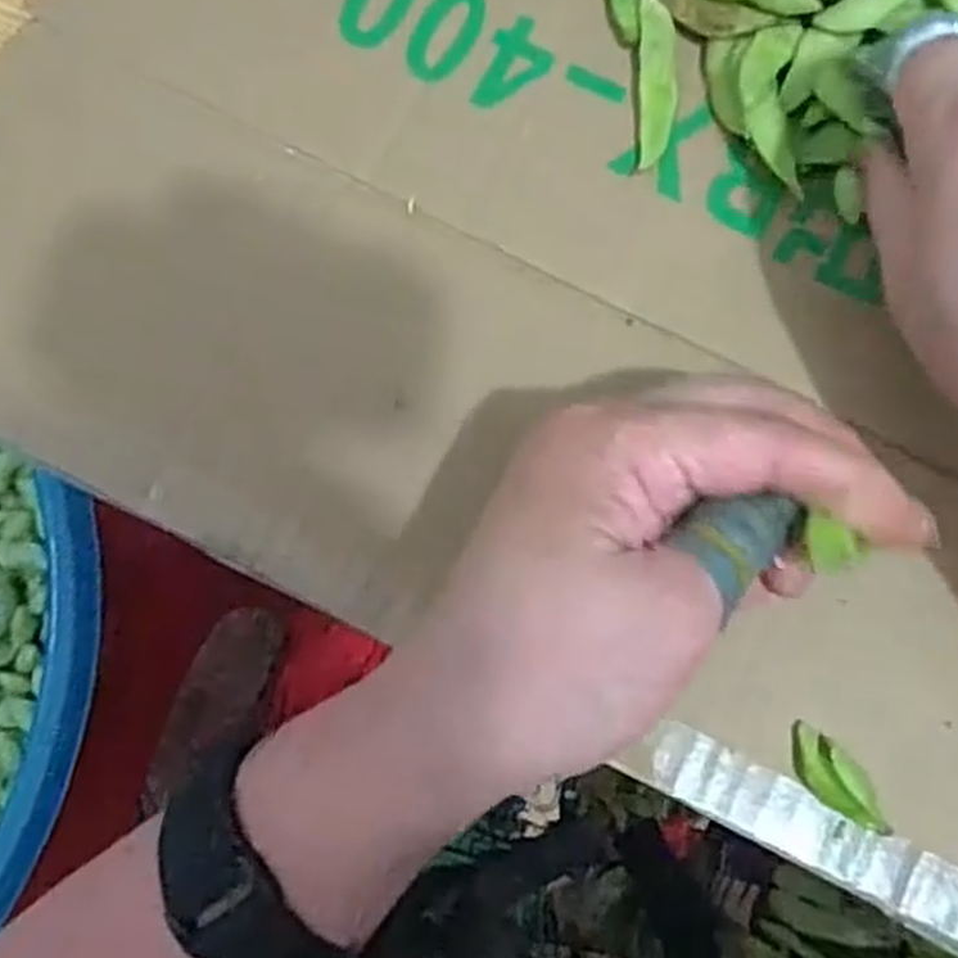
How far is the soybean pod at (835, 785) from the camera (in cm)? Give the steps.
Edge pixels: (790, 739), (892, 830)
Real size: about 3.6 cm
Apparent size = sqrt((892 - 790)^2 + (830 - 739)^2) = 137 px
Focal length: about 1020 px
Depth = focal length * real size / apparent size = 1020 * 3.6 / 137 = 26.8 cm
